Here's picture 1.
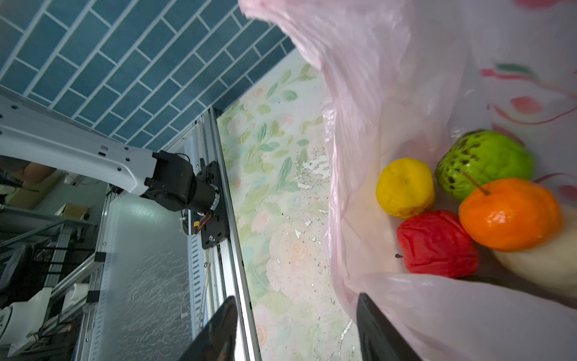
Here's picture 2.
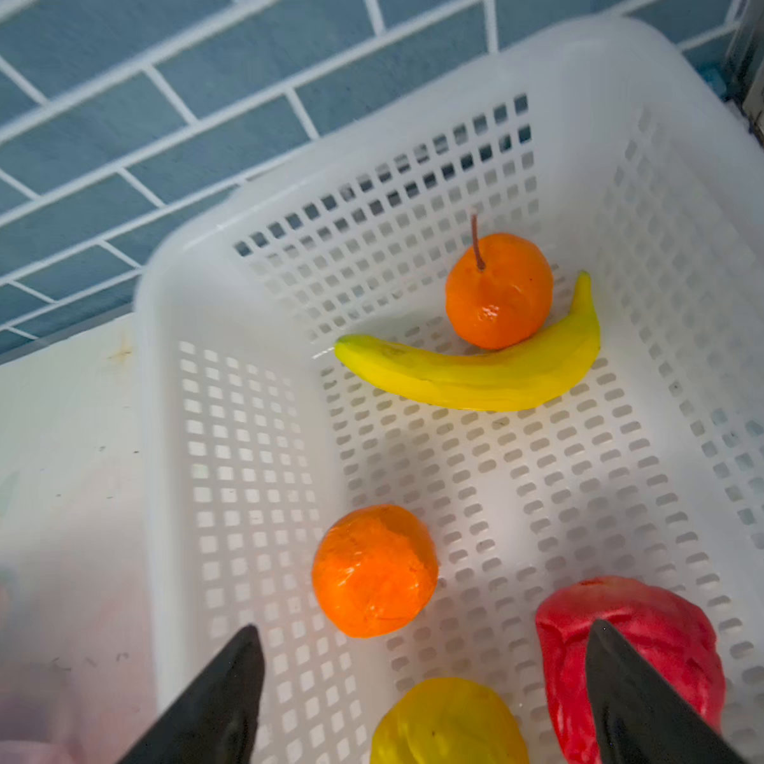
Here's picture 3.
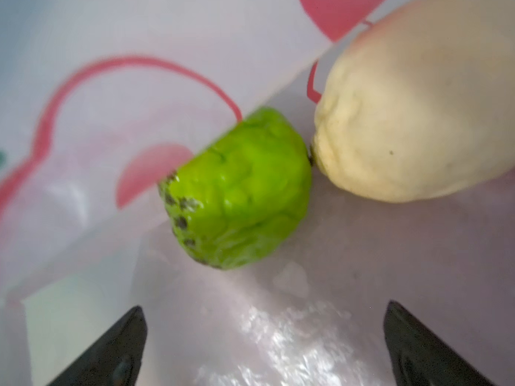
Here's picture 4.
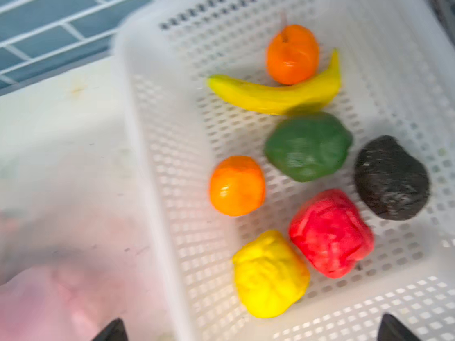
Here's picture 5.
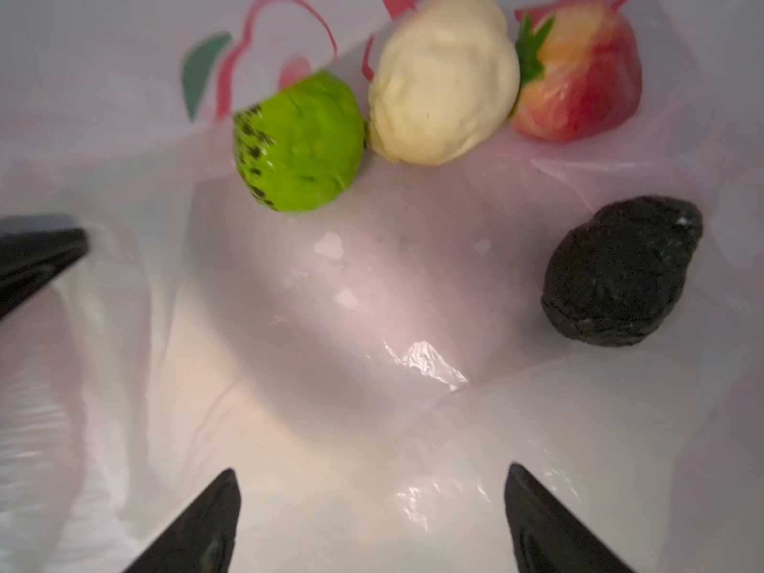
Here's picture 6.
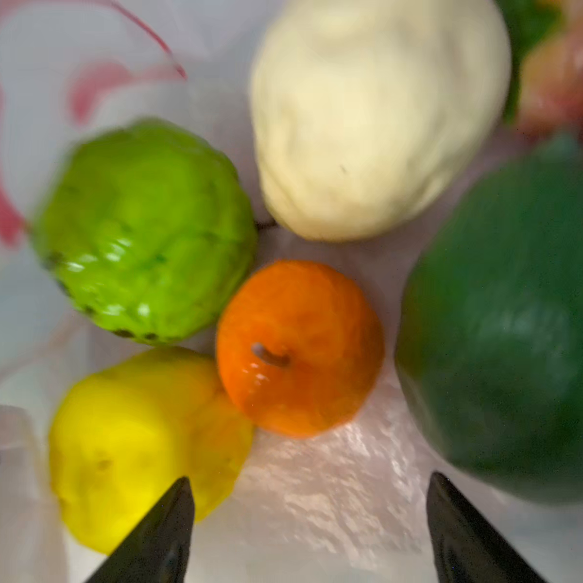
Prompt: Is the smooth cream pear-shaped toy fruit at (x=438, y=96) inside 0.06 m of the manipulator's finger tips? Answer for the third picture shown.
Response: no

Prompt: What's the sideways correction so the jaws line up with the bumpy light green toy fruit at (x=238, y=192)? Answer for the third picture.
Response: Looks like 0.007 m left.

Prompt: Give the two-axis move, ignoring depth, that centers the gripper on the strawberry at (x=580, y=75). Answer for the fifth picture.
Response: Slide 0.104 m right and 0.107 m up.

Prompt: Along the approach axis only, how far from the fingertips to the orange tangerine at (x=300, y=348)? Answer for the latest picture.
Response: About 0.018 m along the axis.

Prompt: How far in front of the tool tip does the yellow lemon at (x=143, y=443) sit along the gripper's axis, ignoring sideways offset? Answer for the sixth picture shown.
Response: 0.012 m from the fingertips.

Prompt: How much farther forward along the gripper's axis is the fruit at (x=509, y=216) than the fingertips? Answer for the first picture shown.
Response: 0.069 m in the pointing direction.

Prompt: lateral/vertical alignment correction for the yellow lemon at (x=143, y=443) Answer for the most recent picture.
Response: Go 0.049 m left and 0.005 m up.

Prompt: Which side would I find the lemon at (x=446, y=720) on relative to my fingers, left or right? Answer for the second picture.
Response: Right, no doubt.

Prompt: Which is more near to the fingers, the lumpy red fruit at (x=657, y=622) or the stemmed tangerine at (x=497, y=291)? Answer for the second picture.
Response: The lumpy red fruit is the closer one.

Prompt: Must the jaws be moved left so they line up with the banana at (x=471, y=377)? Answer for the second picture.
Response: no

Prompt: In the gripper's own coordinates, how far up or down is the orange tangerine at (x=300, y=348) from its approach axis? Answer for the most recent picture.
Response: Approximately 0.034 m up.

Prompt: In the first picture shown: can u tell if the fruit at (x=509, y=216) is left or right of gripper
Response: The answer is right.

